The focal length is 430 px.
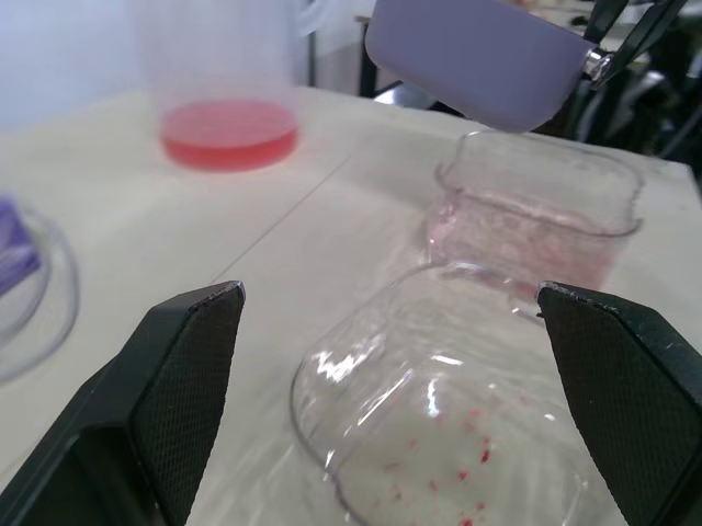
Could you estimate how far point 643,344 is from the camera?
0.219 feet

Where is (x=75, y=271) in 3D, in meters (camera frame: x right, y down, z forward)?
(-0.214, 0.006, 0.329)

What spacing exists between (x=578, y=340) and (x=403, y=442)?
169 millimetres

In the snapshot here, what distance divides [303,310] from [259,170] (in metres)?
0.231

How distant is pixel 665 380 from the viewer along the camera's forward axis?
6.1cm

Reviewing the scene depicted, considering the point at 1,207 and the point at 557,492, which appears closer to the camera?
the point at 557,492

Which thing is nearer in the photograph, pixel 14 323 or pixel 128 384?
pixel 128 384

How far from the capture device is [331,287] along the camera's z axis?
1.083 ft

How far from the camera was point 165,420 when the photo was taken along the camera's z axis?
0.061 m

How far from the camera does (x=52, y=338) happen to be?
0.912ft

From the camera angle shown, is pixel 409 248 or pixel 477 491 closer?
pixel 477 491

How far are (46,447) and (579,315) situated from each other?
0.089m

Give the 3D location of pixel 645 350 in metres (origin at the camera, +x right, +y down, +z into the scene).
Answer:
(0.045, 0.013, 0.066)

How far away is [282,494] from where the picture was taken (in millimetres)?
206

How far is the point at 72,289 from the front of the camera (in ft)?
1.031

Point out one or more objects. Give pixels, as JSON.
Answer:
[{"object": "clear plastic bowl", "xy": [439, 438]}, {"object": "clear plastic basin", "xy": [536, 218]}]

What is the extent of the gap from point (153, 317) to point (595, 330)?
0.257ft

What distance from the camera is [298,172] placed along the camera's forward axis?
0.479 m
